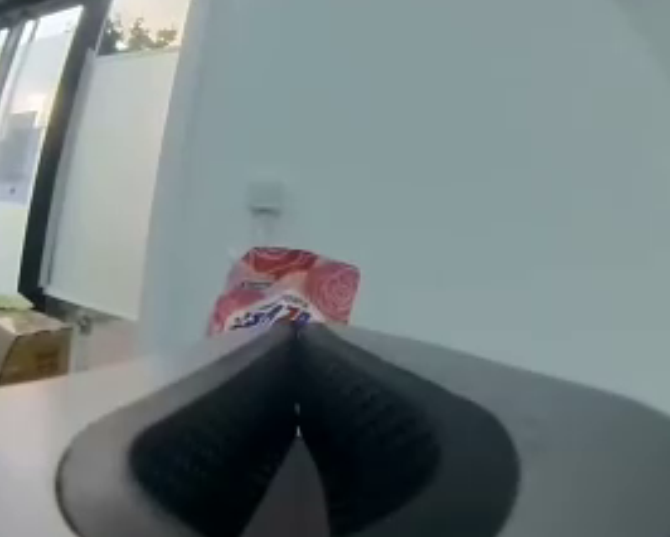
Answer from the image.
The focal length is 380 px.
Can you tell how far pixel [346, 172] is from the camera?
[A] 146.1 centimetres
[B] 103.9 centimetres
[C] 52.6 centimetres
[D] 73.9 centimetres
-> [B]
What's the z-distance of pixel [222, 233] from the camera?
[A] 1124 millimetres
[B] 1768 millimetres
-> [A]
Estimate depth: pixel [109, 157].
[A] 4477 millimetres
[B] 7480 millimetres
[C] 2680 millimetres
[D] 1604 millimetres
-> [D]
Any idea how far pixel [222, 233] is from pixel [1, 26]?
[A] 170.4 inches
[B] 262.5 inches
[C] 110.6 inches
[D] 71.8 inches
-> [C]
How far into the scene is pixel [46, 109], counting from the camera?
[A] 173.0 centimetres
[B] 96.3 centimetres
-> [A]
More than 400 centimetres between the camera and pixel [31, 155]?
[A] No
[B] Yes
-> [A]
